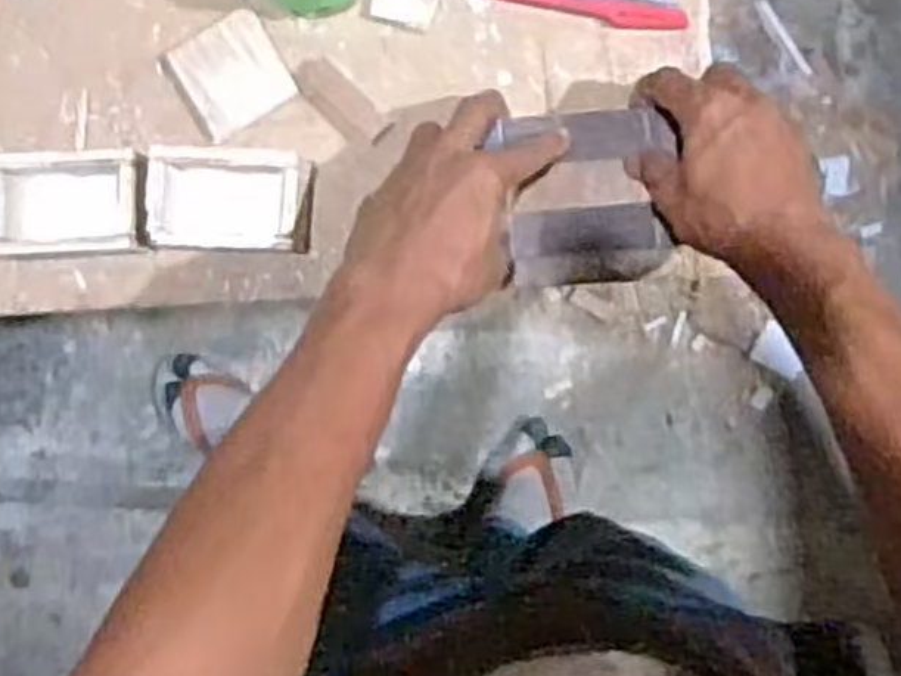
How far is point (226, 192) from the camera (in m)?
0.597
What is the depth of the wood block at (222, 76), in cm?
65.1
